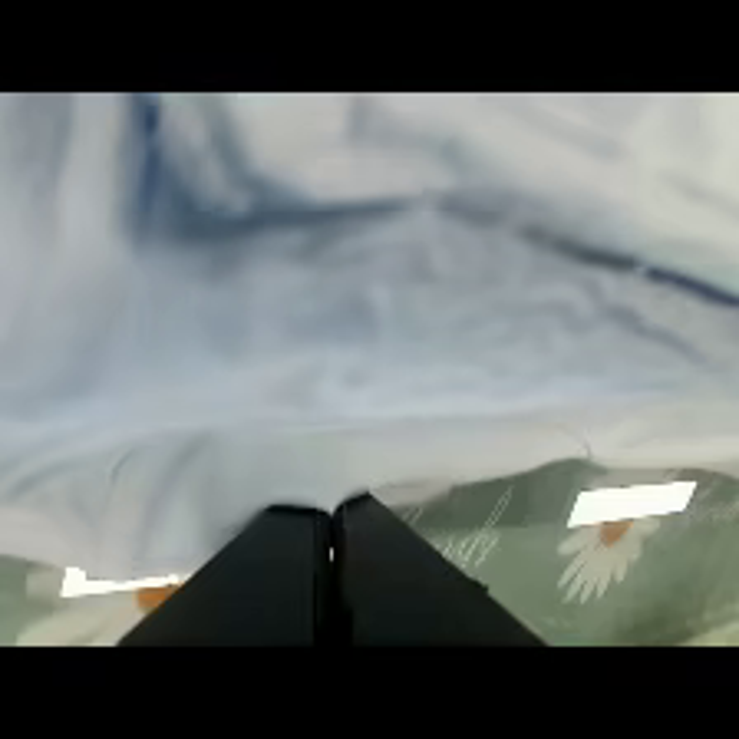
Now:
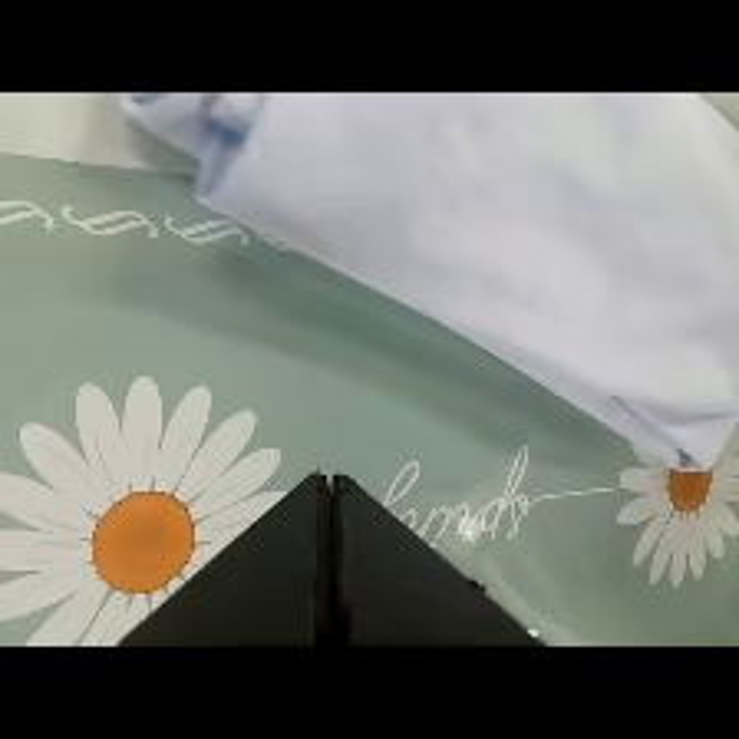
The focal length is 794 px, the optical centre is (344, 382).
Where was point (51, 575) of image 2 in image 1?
[102, 604]
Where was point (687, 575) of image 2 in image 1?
[597, 596]
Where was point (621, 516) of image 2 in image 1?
[561, 548]
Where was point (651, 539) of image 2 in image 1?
[580, 568]
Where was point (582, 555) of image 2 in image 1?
[526, 581]
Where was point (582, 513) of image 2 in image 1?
[537, 547]
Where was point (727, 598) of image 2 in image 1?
[619, 613]
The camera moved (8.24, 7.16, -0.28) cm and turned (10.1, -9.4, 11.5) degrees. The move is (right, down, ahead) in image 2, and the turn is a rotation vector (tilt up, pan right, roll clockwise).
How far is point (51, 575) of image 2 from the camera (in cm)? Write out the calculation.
Match in image 1: (102, 604)
Lens distortion: small
Corrected for the turn = (102, 604) rotated by (-10.1, 9.4, -11.5) degrees = (291, 788)
Parallax in x = 291 - 51 = 240 px
Pixels from centre = 291 - 344 = -53 px
Depth = (focal length * move right - pixels from centre * move ahead) / parallax = (794 * 8.24 - (-53) * (-0.28)) / 240 = (6542.56 - 14.84) / 240 = 6527.72 / 240 = 27.2 cm
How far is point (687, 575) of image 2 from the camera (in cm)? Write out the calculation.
Match in image 1: (597, 596)
Lens distortion: small
Corrected for the turn = (597, 596) rotated by (-10.1, 9.4, -11.5) degrees = (831, 699)
Parallax in x = 831 - 687 = 144 px
Pixels from centre = 831 - 344 = 487 px
Depth = (focal length * move right - pixels from centre * move ahead) / parallax = (794 * 8.24 - 487 * (-0.28)) / 144 = (6542.56 - (-136.36)) / 144 = 6678.92 / 144 = 46.4 cm
